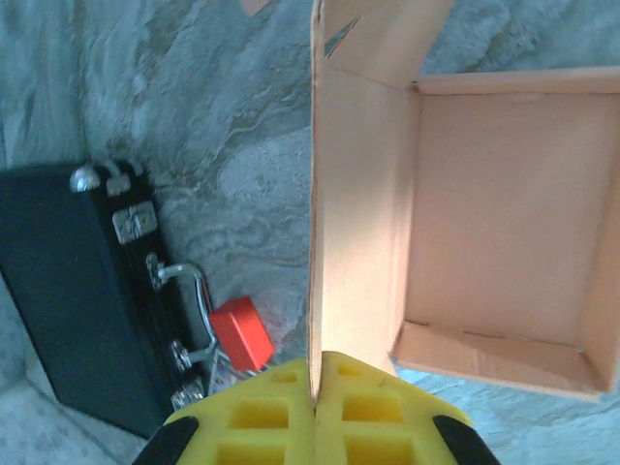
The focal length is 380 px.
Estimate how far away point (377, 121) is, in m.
0.148
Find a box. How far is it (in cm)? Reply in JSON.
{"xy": [466, 252], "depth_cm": 21.7}
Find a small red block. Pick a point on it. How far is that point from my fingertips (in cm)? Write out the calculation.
Where the fingertips would meet: pixel (315, 376), depth ≈ 9.3 cm
Small red block: pixel (242, 334), depth ≈ 32.7 cm
Forward = object depth − fingertip depth = 32.7 − 9.3 = 23.4 cm
Right of the fingertips ≈ -6.0 cm
Down from the fingertips ≈ 5.3 cm
Total distance = √(forward² + right² + down²) = √(23.4² + (-6.0)² + 5.3²) = 24.7 cm
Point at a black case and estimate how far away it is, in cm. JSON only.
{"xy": [80, 232], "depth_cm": 31.3}
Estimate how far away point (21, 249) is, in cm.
36.7
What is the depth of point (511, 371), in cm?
20.1
